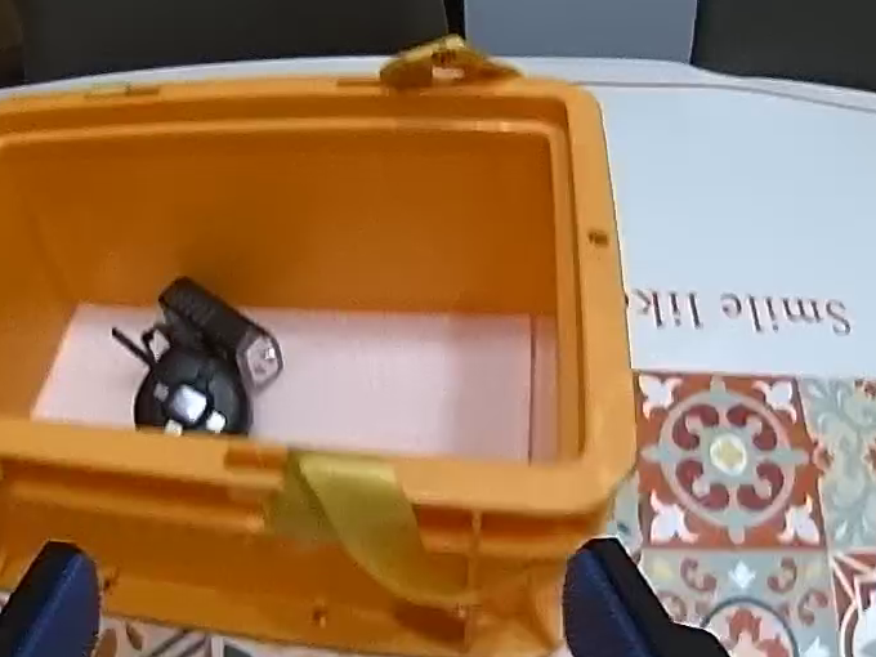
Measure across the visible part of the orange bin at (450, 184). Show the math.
True size ≈ 23.4 cm
Opposite edges: (199, 627), (227, 79)
Size in pixels = √((227 − 199)² + (627 − 79)²) = 549 px
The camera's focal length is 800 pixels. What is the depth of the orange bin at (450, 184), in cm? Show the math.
Distance = focal length × true size / size in pixels = 800 × 23.4 / 549 = 34.1 cm
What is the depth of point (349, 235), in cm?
37.2
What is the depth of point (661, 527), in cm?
32.9
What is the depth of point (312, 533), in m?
0.207
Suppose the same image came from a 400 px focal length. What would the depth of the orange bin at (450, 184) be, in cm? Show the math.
Distance = focal length × true size / size in pixels = 400 × 23.4 / 549 = 17.0 cm
